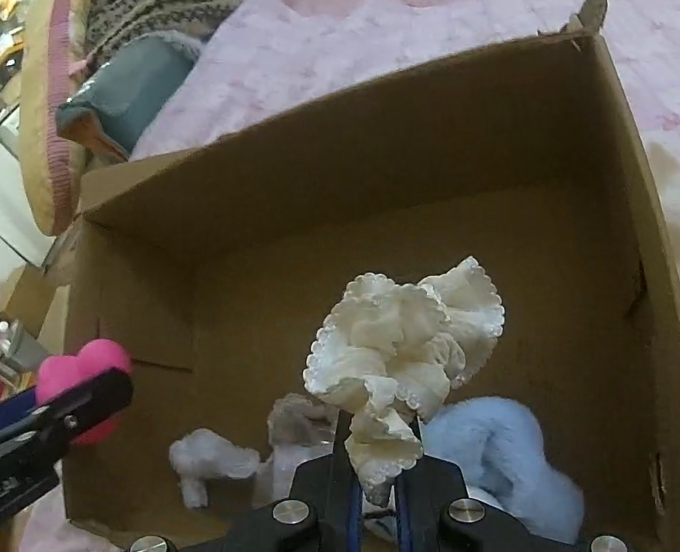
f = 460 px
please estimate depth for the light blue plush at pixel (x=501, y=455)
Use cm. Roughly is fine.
roughly 14 centimeters

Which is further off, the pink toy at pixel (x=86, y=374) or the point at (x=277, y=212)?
the point at (x=277, y=212)

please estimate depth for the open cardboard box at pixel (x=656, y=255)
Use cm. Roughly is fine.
roughly 11 centimeters

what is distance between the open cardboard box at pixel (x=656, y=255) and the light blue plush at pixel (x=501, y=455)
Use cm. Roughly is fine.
roughly 8 centimeters

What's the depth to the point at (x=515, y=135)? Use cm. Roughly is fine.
roughly 18 centimeters

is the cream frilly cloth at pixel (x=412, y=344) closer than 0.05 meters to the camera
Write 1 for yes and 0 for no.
0

